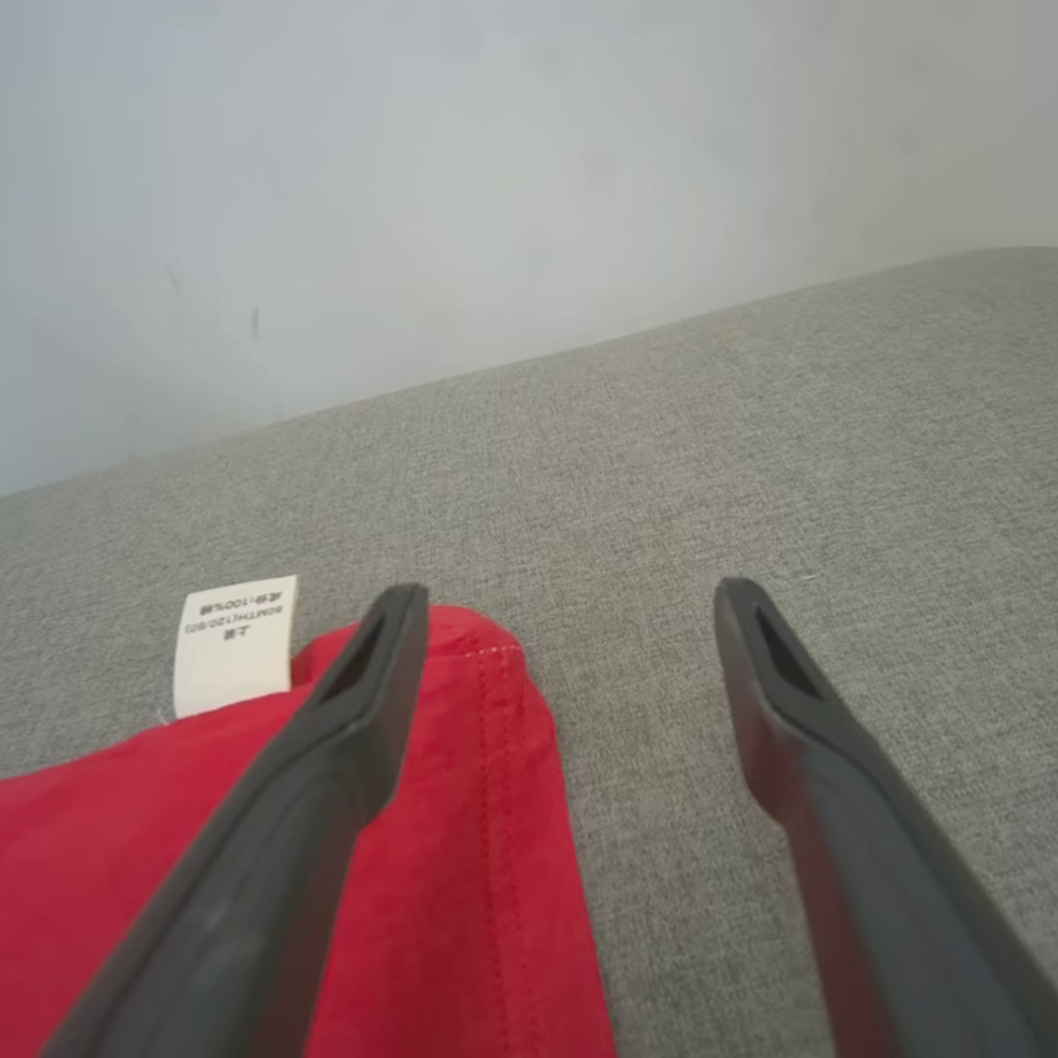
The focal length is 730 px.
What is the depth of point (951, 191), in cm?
44.9
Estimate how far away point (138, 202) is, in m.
0.377
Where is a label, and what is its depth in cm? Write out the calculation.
Position in the image: (237, 642)
Endpoints: (175, 646), (290, 646)
Apparent size = 290 - 175 = 115 px
Actual size ~ 2.5 cm
Distance = focal length * actual size / apparent size = 730 * 2.5 / 115 = 15.9 cm
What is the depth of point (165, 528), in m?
0.234
